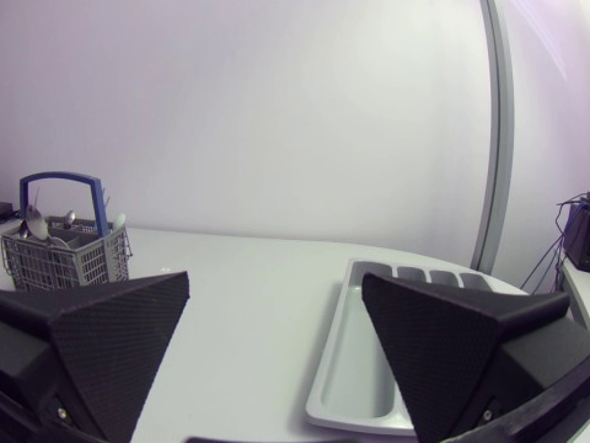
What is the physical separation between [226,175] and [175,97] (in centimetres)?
28.4

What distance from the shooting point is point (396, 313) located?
3.07 inches

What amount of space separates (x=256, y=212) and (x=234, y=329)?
46.6 cm

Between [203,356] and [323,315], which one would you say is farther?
[323,315]

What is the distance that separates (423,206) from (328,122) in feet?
1.310

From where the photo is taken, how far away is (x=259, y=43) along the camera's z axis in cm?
68.2

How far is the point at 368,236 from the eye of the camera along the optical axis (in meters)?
0.845

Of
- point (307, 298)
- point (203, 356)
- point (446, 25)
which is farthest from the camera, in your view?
point (446, 25)

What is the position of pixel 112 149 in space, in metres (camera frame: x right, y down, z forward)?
(-0.577, -0.223, 0.729)

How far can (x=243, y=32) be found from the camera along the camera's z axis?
66.9cm

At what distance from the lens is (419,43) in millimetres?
700

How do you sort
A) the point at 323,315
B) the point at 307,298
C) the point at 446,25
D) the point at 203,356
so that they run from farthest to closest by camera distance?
the point at 446,25 > the point at 307,298 > the point at 323,315 > the point at 203,356

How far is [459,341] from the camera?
52 mm

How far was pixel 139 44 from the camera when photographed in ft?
2.123

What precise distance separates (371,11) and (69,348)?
0.967 metres

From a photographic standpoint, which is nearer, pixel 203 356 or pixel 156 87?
pixel 203 356

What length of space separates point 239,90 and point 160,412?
2.491ft

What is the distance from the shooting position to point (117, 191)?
763 mm

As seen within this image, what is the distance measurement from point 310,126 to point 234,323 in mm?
570

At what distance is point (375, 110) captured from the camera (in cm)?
75.1

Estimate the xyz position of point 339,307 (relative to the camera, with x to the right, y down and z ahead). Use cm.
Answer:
(6.2, 11.7, 36.8)

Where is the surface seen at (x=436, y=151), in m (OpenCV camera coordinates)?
(0.455, -0.215, 0.790)

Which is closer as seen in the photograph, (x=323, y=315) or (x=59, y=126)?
(x=323, y=315)
